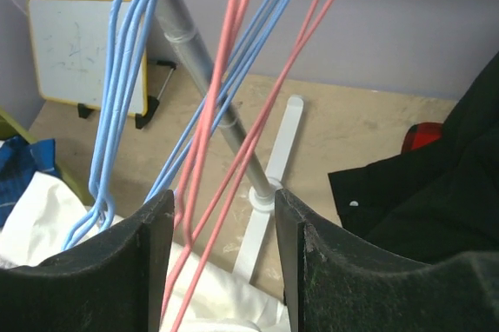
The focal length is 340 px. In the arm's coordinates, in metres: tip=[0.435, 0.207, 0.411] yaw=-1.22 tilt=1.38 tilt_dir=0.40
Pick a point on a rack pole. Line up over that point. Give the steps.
Rack pole: at (186, 40)
Spot straight below the gripper: (299, 291)
Offset right in the image ~ -0.033 m
Offset up in the image ~ 0.123 m
Image right, in the arm's axes = (cos(yaw), sin(yaw)) = (cos(-1.22), sin(-1.22)) = (0.344, -0.939)
Image up, in the arm's axes = (-sin(yaw), cos(yaw)) = (0.939, 0.344)
Move = offset right * image right + offset up * image up = -0.033 * (0.344, -0.939) + 0.123 * (0.939, 0.344) = (0.104, 0.073) m
Target = tip + move = (0.435, 0.207) + (0.104, 0.073) = (0.539, 0.280) m
Distance to move = sqrt(0.104**2 + 0.073**2) = 0.127 m
Lined up before the move (within 0.02 m)? 0.127 >= 0.02, so no
